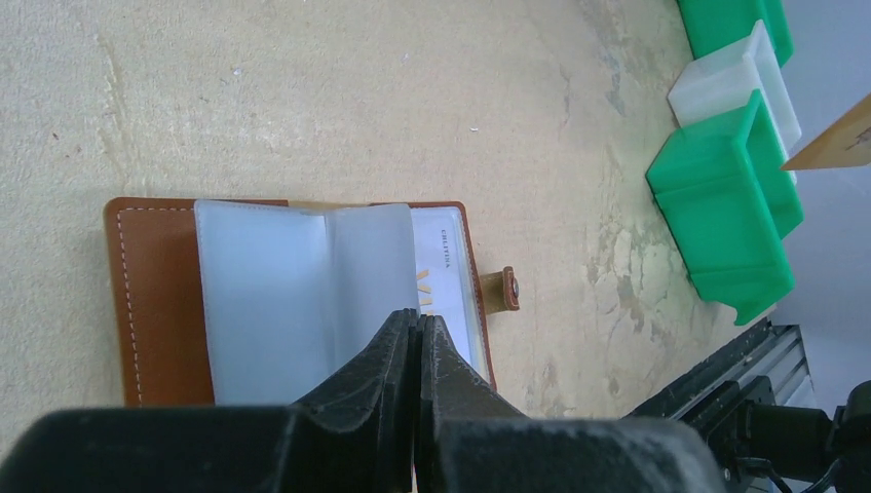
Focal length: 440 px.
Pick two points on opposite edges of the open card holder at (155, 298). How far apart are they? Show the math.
Real span ~ 16.0 cm
Opposite edges: (115, 301), (517, 301)
Span in pixels = 517 - 115 = 402 px
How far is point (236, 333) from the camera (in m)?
0.147
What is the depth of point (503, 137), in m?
0.279
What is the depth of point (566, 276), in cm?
29.8
